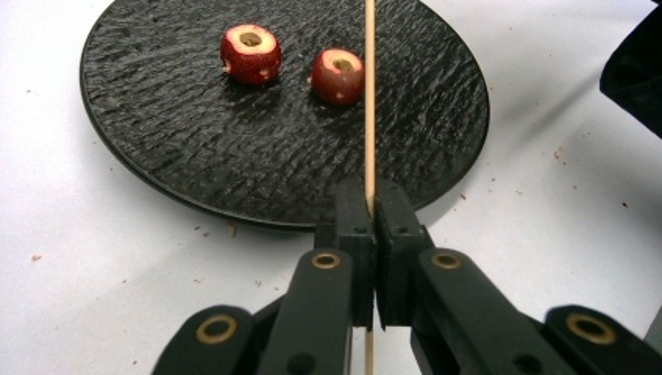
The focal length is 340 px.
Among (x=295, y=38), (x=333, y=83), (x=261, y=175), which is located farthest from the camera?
(x=295, y=38)

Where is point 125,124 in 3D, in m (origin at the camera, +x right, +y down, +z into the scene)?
(-0.087, -0.027, 0.142)

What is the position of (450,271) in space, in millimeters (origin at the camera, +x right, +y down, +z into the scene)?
(23, 16, 66)

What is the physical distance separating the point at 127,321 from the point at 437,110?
17.2cm

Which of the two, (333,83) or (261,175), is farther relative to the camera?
(333,83)

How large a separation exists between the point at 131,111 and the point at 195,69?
4.5 centimetres

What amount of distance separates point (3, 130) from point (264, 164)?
12.1cm

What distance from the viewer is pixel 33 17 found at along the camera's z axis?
0.641 ft

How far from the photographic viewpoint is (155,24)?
0.18 m

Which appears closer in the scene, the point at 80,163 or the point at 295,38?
the point at 80,163

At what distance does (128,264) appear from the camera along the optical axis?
0.13 m

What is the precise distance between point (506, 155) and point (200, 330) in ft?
0.63

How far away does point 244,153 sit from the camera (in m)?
0.15

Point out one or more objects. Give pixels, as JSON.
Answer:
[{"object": "wooden skewer", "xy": [370, 86]}]

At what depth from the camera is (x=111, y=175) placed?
0.15 m

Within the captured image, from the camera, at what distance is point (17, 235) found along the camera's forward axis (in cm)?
13.1

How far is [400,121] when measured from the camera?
7.16 inches

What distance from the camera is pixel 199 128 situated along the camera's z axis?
155 mm
